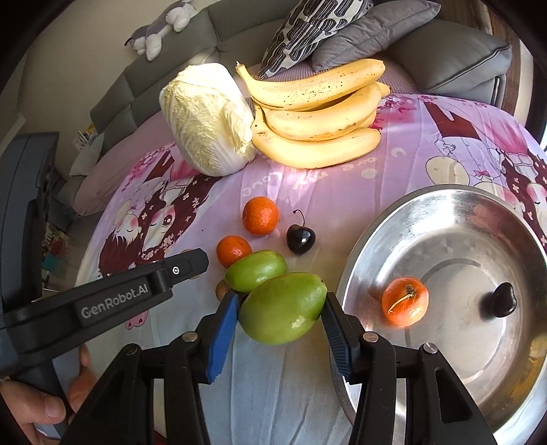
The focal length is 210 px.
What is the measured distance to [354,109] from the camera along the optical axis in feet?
0.646

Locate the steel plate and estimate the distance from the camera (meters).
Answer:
(443, 205), 0.147 meters

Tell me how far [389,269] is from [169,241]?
28.2cm

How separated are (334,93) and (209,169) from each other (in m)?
0.196

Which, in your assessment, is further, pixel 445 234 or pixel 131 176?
pixel 131 176

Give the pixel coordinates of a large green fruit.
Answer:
[283,308]

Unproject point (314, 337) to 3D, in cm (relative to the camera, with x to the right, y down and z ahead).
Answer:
(3.0, 7.9, 15.8)

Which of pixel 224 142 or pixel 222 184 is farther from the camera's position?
pixel 222 184

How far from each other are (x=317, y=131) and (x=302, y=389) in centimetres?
25.6

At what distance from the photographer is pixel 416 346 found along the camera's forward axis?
0.125m

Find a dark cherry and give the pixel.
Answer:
(499,300)

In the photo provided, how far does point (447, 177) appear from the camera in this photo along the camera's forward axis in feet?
0.550

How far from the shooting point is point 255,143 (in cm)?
25.2

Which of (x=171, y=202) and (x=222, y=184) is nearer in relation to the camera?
(x=222, y=184)

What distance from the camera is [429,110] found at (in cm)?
23.0

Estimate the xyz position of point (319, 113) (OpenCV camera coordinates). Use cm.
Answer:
(4.8, -14.8, 20.6)

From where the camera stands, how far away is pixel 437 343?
11.8cm

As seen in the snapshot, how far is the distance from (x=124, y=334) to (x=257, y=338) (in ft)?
0.866

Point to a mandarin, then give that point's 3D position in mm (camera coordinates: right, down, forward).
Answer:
(404, 301), at (87, 41, 121)

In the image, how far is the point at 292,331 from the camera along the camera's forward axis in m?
0.102

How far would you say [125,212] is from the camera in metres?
0.368
